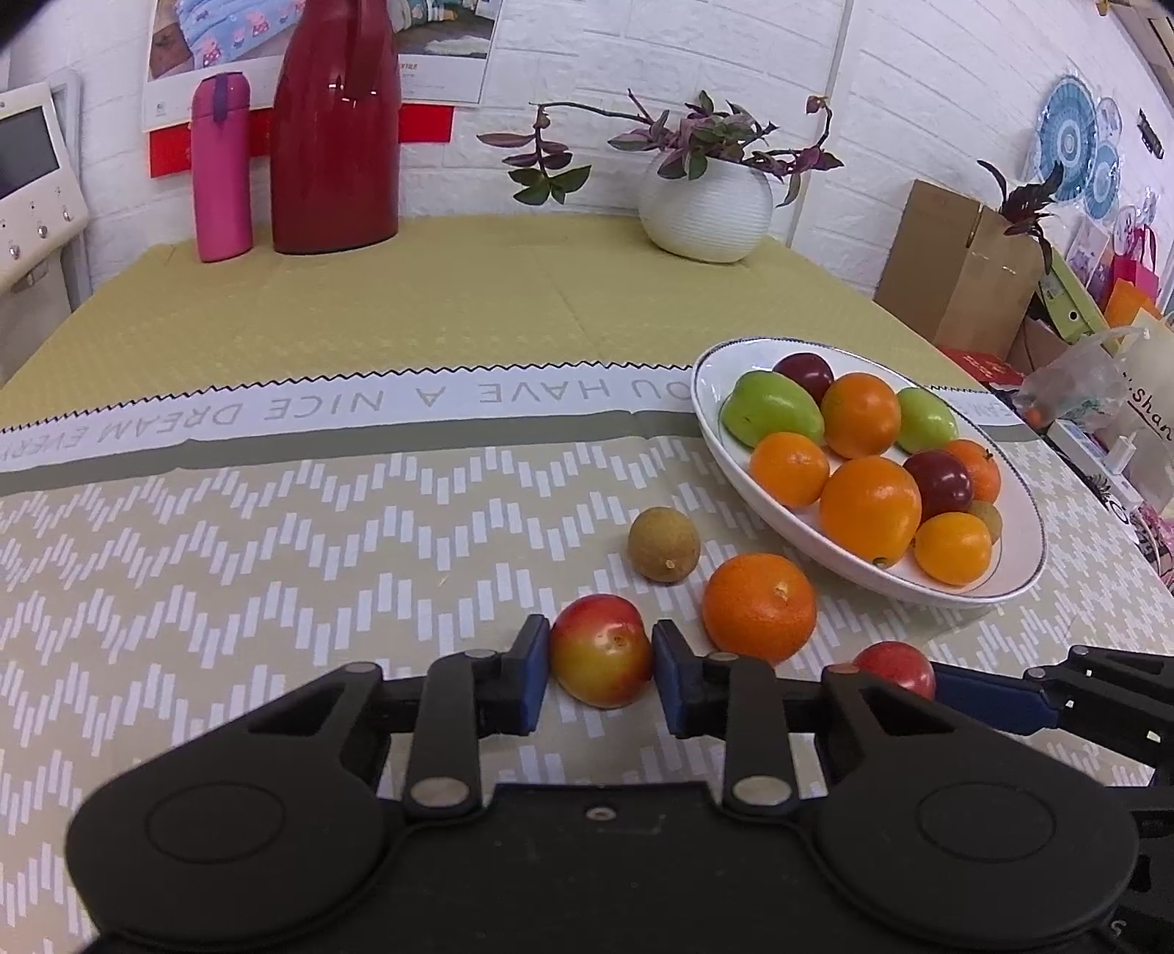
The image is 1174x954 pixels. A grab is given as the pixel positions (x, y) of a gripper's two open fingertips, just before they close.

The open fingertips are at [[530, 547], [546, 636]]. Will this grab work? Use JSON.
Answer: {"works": false, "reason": "misses"}

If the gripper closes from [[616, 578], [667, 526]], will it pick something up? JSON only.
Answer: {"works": true}

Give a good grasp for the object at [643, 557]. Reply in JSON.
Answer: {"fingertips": [[605, 570], [710, 550]]}

